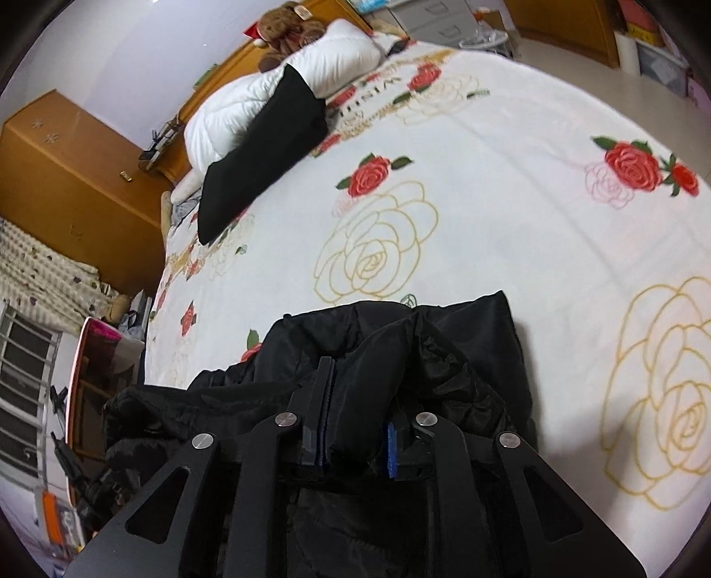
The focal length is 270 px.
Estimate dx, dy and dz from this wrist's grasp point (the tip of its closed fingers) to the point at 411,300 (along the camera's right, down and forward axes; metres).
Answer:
(0.060, -0.034, 0.154)

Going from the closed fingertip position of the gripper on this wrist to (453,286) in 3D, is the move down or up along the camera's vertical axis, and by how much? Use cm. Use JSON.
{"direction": "up", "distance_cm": 4.8}

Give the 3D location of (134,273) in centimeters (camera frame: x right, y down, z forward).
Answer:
(-138.1, -15.6, 131.4)

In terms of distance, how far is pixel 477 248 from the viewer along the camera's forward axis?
25.9 cm

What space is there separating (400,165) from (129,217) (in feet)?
4.743

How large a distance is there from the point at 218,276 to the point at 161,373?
378 mm

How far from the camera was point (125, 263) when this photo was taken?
48.85 inches

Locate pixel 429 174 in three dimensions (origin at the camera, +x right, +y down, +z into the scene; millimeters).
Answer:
(106, -174, 344)

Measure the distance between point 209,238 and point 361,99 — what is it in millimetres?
610

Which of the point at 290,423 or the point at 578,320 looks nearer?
the point at 290,423

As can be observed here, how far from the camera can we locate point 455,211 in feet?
0.964

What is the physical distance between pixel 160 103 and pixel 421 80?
60.51 inches

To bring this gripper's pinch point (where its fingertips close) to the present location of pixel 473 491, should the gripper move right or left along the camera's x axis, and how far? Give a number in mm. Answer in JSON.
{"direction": "right", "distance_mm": 26}

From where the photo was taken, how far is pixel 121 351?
3.000 feet

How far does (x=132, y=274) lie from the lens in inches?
51.68

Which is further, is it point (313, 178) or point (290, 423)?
point (313, 178)

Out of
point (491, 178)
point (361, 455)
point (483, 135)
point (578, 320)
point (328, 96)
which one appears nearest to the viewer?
point (361, 455)

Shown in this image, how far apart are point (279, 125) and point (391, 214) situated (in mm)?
461

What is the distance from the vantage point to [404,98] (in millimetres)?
486

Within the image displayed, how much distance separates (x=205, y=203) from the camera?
2.388 feet

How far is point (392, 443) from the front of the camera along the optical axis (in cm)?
7.0

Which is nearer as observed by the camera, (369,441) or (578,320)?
(369,441)

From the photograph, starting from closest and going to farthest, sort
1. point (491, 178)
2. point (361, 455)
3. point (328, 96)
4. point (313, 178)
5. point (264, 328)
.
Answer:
point (361, 455)
point (491, 178)
point (264, 328)
point (313, 178)
point (328, 96)

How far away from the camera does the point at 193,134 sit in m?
0.860

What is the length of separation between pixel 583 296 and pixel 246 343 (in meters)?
0.459

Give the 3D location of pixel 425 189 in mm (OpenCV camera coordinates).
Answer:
(97, -146, 336)

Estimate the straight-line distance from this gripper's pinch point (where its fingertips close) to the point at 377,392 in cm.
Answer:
4.7
